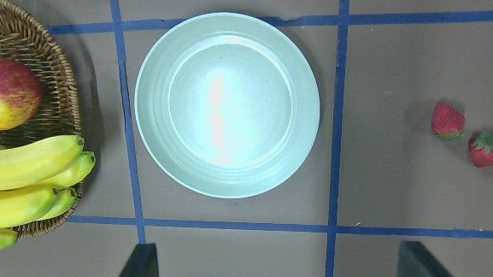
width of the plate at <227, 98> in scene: 19.6 cm
